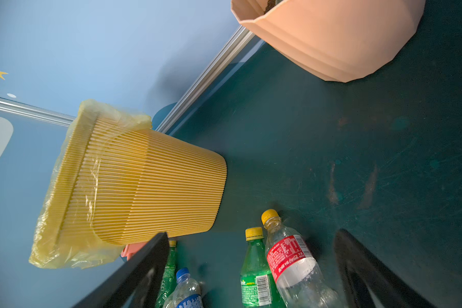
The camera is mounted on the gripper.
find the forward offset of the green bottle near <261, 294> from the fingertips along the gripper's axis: 2.5 in
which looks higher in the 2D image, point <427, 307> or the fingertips the fingertips
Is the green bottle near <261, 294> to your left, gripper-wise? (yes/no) no
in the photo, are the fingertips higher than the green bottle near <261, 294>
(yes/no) yes
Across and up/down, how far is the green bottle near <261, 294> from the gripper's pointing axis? 0.9 in right, 7.9 in down
